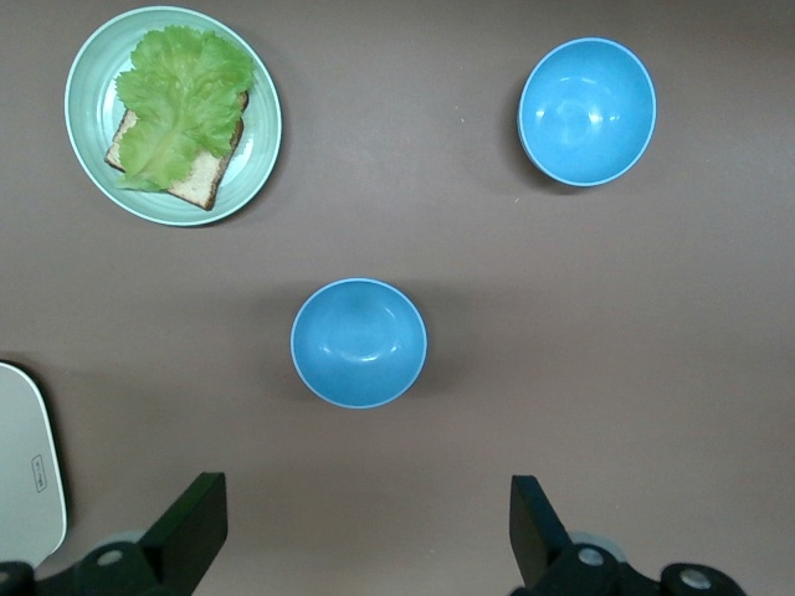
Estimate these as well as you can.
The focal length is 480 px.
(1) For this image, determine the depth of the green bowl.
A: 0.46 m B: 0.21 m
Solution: A: 0.46 m
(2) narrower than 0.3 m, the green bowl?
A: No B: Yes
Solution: B: Yes
